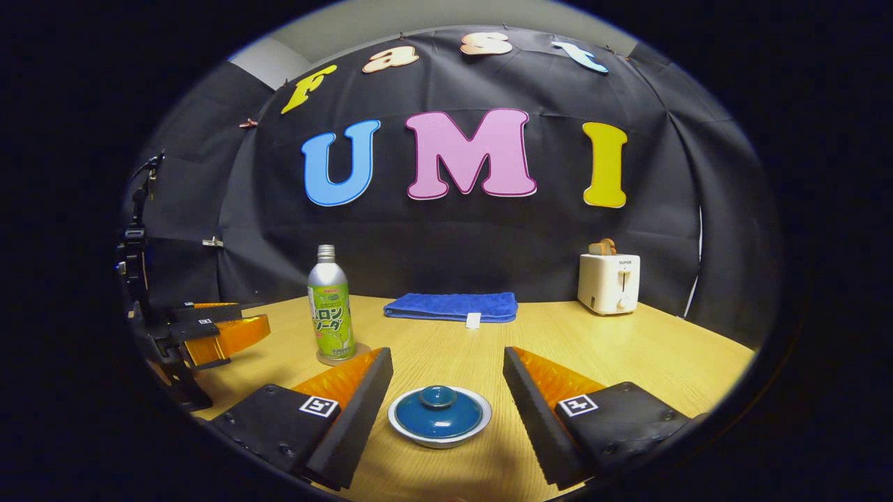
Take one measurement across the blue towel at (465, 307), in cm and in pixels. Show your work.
Actual span ≈ 37.8 cm
Edges: (384, 309), (517, 307)
Span in pixels = √((517 - 384)² + (309 - 307)²) = 133 px
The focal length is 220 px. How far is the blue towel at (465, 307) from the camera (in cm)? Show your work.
Distance from the camera = focal length · actual span / span in pixels = 220 · 37.8 / 133 = 62.5 cm
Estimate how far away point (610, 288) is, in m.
0.452
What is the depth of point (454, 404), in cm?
13.6
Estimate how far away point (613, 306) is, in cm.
44.5
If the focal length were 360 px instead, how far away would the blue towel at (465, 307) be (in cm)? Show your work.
Distance from the camera = focal length · actual span / span in pixels = 360 · 37.8 / 133 = 102.3 cm
